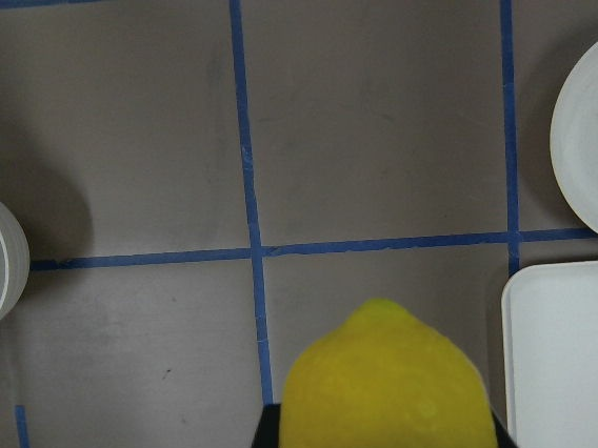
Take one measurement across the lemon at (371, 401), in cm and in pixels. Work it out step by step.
Physical size ≈ 5.5 cm
Edges: (282, 401), (487, 401)
Size in the image = 487 - 282 = 205 px
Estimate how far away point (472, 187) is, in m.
0.447
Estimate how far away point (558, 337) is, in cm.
45.7
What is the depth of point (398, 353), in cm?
12.8
